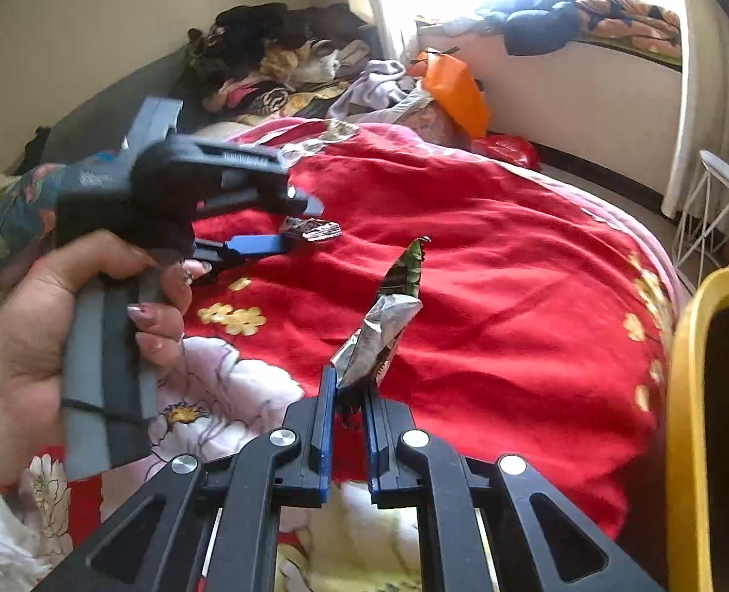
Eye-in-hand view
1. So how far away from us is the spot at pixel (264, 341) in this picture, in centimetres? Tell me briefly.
It's about 18.2 cm away.
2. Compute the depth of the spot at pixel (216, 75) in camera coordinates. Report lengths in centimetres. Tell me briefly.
I'd say 117.2 cm.
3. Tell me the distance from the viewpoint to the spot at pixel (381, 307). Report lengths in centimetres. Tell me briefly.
Around 10.9 cm.
